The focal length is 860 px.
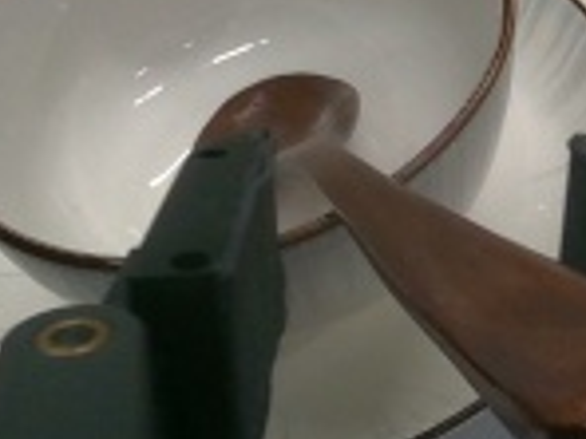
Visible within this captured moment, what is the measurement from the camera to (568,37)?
8.33 inches

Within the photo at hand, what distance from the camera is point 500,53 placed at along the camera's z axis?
147 millimetres

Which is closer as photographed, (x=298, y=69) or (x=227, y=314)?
(x=227, y=314)

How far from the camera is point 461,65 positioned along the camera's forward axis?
0.594 feet

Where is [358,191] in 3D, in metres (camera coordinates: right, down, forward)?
(0.008, -0.003, 0.100)

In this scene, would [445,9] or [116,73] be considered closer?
[445,9]

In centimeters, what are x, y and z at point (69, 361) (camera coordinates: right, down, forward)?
(-1.9, 1.2, 7.5)

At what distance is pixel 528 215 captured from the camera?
20.3cm

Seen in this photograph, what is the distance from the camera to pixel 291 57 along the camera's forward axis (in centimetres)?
21.6

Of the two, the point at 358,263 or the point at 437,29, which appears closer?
the point at 358,263

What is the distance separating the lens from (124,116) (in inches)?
8.41

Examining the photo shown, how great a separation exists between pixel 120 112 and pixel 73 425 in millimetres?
154

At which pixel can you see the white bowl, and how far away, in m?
(219, 9), 0.215 m

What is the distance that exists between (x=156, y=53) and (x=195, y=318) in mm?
145

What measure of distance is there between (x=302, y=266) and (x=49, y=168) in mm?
90

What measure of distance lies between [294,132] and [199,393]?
0.396ft

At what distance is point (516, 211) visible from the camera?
0.205 meters

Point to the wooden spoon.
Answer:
[457, 270]

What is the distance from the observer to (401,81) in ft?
0.646
